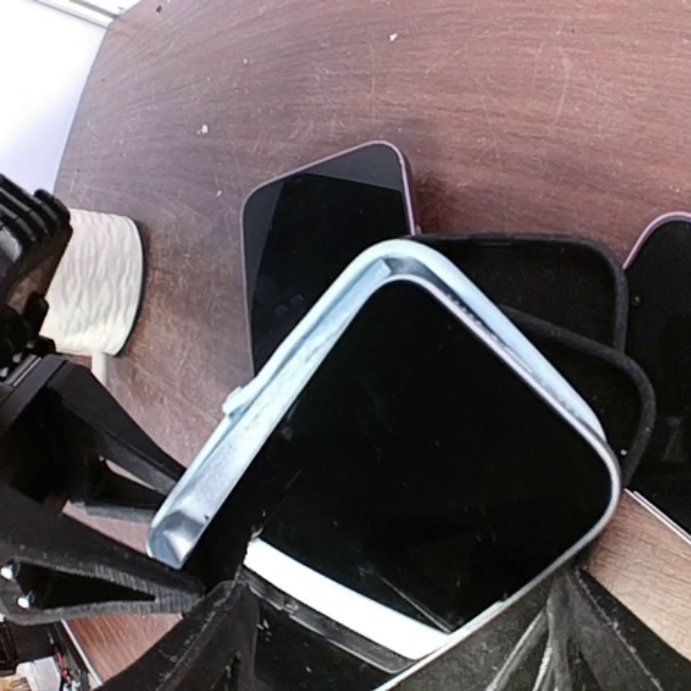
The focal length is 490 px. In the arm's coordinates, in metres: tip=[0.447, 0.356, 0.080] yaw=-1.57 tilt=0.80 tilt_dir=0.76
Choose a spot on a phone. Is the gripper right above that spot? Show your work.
Phone: at (324, 212)
Spot straight below the gripper: (424, 591)
Gap right in the image ~ -0.057 m
Gap up in the image ~ 0.111 m
Image right, in the arm's axes = (cos(yaw), sin(yaw)) = (cos(-1.57), sin(-1.57)) = (0.001, -1.000)
Image up, in the arm's axes = (-sin(yaw), cos(yaw)) = (1.000, 0.001)
Move = gap right * image right + gap up * image up = -0.057 * (0.001, -1.000) + 0.111 * (1.000, 0.001) = (0.111, 0.057) m
New position = tip + move = (0.447, 0.356) + (0.111, 0.057) = (0.558, 0.413) m
Distance to move = sqrt(0.111**2 + 0.057**2) = 0.125 m
Lined up (within 0.02 m)? 0.125 >= 0.02, so no
